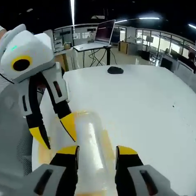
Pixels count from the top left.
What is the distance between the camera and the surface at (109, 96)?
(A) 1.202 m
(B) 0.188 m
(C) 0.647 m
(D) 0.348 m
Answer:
(D) 0.348 m
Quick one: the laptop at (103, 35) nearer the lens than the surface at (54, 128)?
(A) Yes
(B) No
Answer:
(B) No
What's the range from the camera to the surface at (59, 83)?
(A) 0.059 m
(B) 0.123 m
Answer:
(B) 0.123 m
